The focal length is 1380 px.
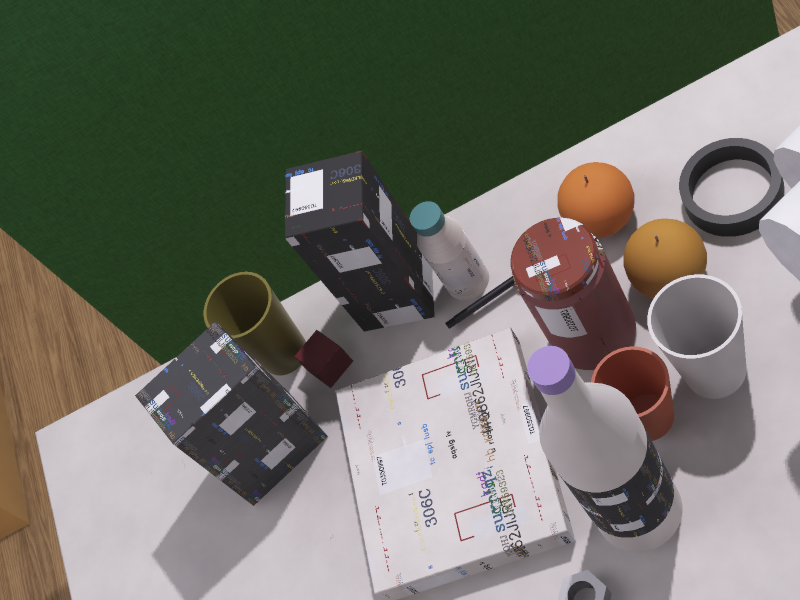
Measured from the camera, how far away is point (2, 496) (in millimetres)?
2402

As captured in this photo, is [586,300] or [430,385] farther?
[430,385]

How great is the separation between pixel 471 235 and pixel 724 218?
0.843ft

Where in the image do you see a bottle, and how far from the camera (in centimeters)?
(604, 455), 101.9 centimeters

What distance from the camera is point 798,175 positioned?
113.8 centimetres

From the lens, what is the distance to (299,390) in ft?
4.534

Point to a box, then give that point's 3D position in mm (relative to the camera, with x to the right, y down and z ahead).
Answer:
[451, 467], at (46, 151, 1248)

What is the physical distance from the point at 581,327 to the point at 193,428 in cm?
34.9

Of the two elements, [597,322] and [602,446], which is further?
[597,322]

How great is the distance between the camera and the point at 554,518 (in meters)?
1.191

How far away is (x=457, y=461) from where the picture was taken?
1.249m

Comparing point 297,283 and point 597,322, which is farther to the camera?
point 297,283

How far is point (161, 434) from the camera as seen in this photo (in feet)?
4.648

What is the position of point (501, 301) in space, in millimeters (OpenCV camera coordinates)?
(99, 1, 1347)

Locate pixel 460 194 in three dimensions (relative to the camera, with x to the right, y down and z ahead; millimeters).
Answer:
(86, -149, 1960)

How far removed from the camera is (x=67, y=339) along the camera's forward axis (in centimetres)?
262.0

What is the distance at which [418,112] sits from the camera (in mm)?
1796

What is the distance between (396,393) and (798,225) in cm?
44.5

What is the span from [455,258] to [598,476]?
0.330 metres
